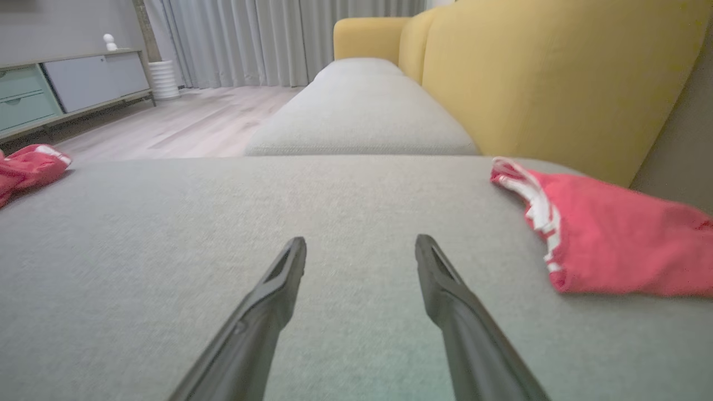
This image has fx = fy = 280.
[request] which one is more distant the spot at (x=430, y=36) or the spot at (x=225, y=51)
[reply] spot at (x=225, y=51)
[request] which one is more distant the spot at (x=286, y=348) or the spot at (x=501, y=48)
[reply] spot at (x=501, y=48)
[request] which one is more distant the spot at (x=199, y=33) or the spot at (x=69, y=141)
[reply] spot at (x=199, y=33)
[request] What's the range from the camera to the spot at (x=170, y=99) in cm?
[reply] 293
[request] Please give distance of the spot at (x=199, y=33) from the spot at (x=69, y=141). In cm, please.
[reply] 218
